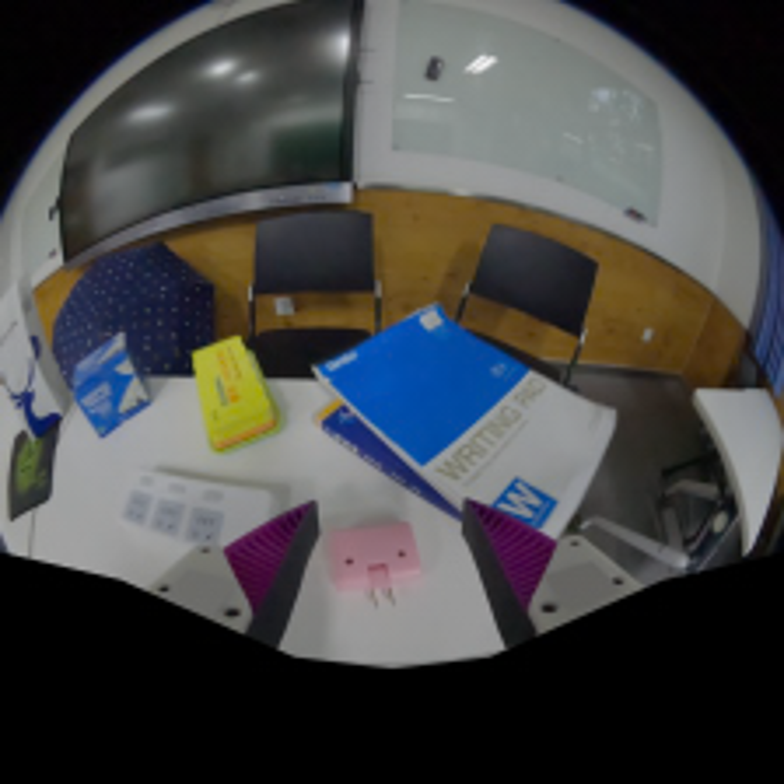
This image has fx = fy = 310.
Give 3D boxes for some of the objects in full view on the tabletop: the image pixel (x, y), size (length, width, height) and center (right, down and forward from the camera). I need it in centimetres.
- pink plug adapter: [379, 558]; [6.9, 6.0, 2.4]; [-1.5, 13.7, 21.3] cm

